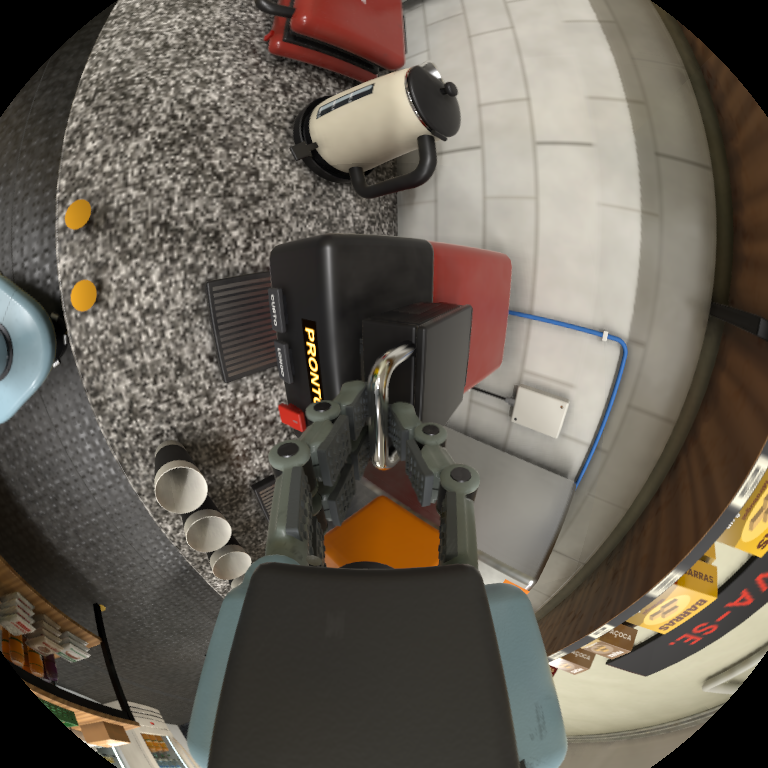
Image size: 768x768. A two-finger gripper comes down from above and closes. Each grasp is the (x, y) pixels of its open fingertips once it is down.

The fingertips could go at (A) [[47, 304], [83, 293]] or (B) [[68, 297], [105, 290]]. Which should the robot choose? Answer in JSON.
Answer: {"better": "B", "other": "finger_hits_object"}

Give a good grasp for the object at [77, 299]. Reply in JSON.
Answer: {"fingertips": [[86, 318], [88, 271]]}

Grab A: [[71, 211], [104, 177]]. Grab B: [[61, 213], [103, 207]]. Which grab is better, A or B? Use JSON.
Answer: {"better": "B", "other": "finger_hits_object"}

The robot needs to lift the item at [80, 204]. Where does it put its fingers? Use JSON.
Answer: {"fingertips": [[66, 236], [97, 200]]}

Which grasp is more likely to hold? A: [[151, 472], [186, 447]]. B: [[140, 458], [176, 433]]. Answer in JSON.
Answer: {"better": "A", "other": "misses"}

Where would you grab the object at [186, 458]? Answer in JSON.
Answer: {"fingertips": [[144, 464], [199, 450]]}

